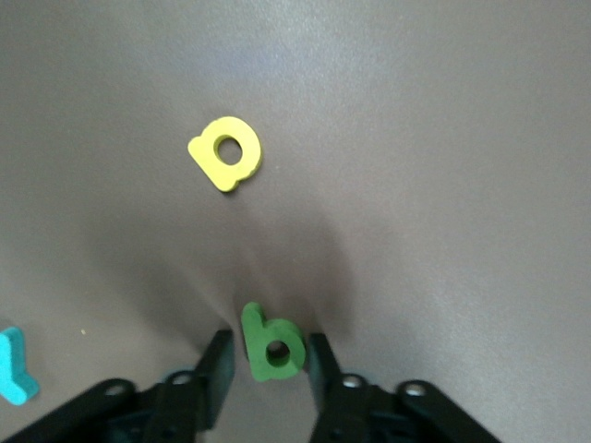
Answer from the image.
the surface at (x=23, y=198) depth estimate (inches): 5.9
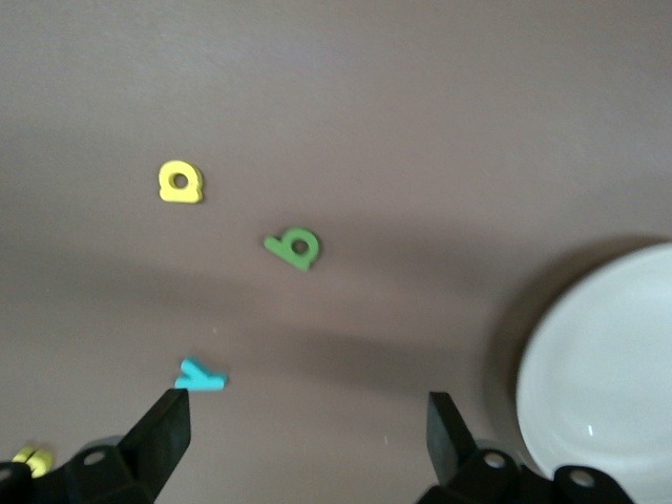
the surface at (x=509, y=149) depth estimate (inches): 10.0
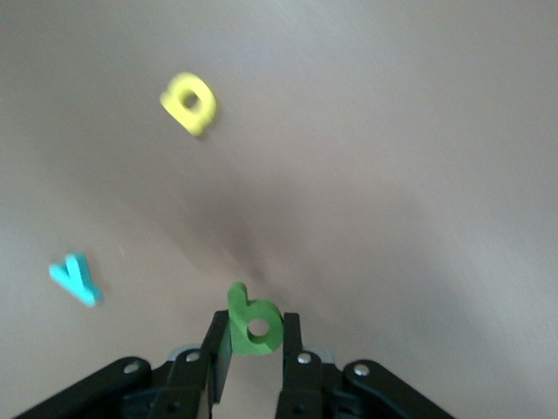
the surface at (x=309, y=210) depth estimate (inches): 7.4
